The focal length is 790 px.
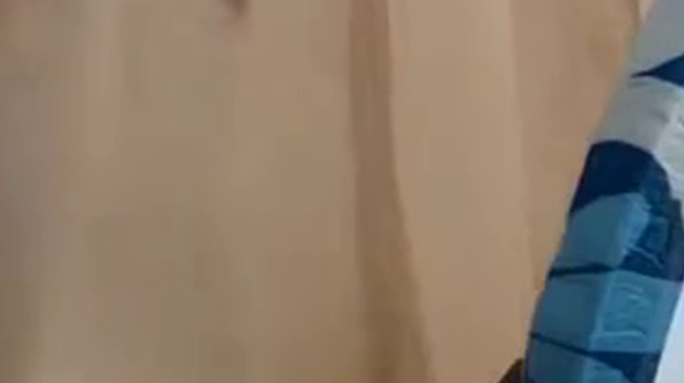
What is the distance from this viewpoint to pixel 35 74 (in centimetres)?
24.4

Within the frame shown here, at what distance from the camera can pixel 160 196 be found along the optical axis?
0.239 metres

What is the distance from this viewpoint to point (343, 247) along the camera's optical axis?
0.798 feet

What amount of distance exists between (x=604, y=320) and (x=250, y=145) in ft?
0.619

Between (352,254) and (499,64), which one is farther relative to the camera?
(499,64)

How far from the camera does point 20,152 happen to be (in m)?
0.237

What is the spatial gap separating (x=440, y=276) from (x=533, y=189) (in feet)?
0.149

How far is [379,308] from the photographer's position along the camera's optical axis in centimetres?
23.9

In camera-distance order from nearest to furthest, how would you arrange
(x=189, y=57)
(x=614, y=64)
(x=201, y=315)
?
(x=201, y=315)
(x=189, y=57)
(x=614, y=64)

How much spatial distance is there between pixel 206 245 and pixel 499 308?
8.9cm

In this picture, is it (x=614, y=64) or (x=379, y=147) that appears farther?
(x=614, y=64)

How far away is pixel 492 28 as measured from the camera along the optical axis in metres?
0.277

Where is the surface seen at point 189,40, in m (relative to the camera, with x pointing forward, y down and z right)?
(0.256, -0.045, -0.044)

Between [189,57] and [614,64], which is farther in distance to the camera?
[614,64]

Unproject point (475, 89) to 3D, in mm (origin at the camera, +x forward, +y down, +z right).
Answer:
(268, -34, 45)

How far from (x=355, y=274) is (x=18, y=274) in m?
0.088

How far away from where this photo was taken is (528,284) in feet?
0.817

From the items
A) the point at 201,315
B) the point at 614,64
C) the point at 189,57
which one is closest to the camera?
the point at 201,315

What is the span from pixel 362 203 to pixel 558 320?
0.178 metres

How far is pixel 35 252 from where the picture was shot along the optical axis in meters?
0.229

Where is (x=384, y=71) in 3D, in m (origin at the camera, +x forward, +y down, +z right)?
(0.264, -0.038, 0.015)

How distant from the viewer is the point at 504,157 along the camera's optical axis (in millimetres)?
262

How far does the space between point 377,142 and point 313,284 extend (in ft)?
0.164
